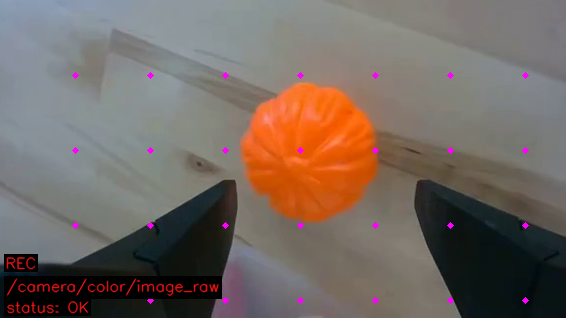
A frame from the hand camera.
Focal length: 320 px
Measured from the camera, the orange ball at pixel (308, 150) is 11 centimetres away.
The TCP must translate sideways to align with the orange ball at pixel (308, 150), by 1 centimetre left.
